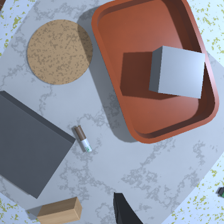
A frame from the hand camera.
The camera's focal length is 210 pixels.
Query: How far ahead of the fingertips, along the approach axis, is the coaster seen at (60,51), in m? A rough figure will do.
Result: 0.21
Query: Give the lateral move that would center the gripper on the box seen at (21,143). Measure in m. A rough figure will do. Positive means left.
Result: +0.09
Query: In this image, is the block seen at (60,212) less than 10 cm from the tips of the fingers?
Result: no
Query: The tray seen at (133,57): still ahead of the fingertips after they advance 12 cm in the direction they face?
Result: yes
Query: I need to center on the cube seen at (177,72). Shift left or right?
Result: right
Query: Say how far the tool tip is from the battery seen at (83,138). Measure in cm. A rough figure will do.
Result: 21
